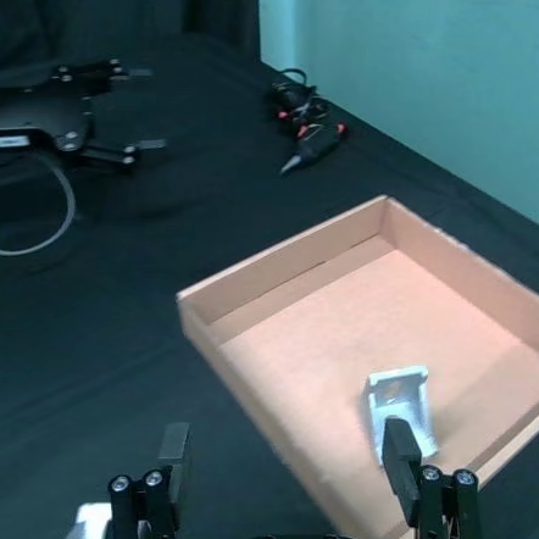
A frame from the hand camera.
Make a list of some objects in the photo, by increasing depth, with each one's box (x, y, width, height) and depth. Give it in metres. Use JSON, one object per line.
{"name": "silver metal bracket", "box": [362, 366, 76, 99], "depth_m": 0.291}
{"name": "black soldering iron", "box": [280, 123, 66, 53], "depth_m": 0.512}

